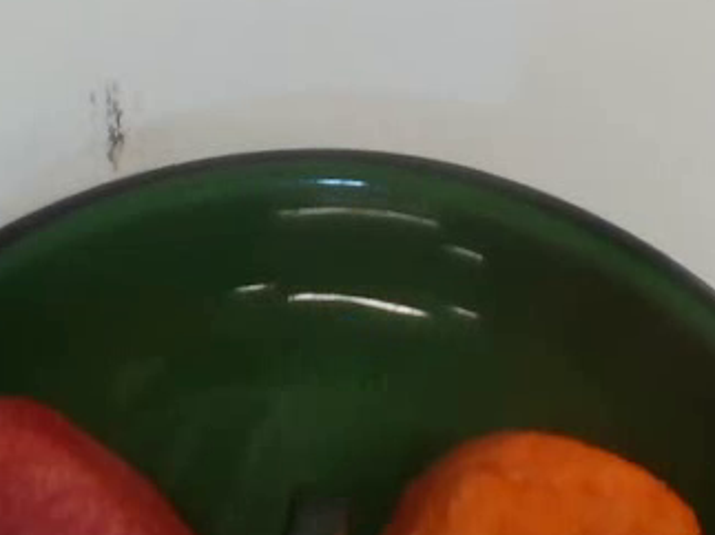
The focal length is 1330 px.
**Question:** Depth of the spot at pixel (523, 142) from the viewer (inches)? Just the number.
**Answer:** 10.9

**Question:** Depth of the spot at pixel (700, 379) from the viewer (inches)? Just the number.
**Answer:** 9.4

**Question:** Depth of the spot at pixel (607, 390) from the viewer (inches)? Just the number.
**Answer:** 9.9

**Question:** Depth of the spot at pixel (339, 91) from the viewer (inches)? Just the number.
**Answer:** 11.0

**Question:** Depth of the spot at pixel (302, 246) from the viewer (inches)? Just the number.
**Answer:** 10.0

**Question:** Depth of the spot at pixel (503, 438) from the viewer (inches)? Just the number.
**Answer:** 8.6

